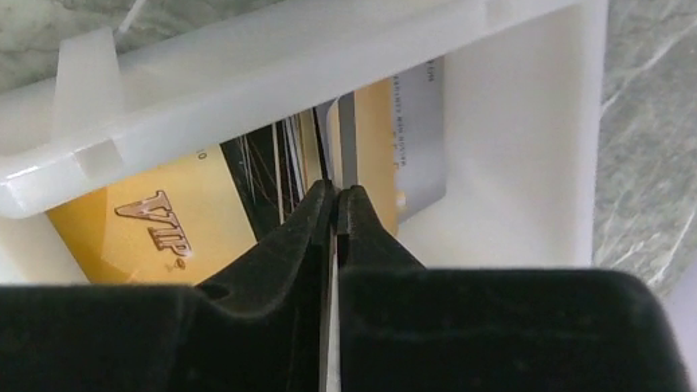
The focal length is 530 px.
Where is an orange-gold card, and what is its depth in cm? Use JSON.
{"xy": [169, 223], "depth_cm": 17.3}
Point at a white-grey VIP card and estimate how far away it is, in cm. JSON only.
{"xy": [418, 89], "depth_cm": 21.2}
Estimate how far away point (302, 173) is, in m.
0.19
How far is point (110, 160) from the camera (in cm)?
9.5
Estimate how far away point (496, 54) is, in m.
0.18
